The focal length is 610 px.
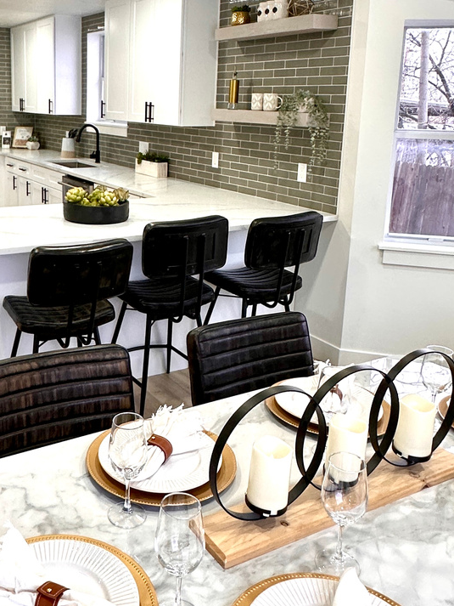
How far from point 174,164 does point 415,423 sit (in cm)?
392

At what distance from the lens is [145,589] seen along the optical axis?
106cm

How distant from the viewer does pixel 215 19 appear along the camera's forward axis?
4.32 metres

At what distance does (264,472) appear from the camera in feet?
4.05

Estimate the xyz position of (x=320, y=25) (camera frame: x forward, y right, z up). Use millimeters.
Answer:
(3398, 525, 1592)

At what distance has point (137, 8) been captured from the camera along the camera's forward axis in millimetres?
4556

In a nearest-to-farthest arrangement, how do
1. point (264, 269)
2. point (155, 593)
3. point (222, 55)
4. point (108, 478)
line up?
point (155, 593)
point (108, 478)
point (264, 269)
point (222, 55)

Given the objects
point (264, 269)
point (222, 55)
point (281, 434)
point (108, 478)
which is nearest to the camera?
point (108, 478)

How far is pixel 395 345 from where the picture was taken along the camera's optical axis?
3.93 metres

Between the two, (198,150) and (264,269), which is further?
(198,150)

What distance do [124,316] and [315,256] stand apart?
47.5 inches

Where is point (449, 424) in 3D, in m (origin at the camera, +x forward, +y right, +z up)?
(1.46, 0.46, -0.25)

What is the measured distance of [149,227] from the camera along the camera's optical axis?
263 cm

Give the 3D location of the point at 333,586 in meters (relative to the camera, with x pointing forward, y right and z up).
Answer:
(1.12, 0.16, -0.46)

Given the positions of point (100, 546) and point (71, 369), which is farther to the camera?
point (71, 369)

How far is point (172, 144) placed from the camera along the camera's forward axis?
5.03 metres

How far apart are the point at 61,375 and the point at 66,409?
9 centimetres

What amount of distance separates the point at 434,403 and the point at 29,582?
0.97 meters

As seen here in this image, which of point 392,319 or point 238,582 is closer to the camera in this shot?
point 238,582

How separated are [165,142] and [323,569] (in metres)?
4.39

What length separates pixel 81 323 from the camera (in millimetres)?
2562

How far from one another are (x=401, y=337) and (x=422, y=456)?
8.12ft

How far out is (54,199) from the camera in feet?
17.9
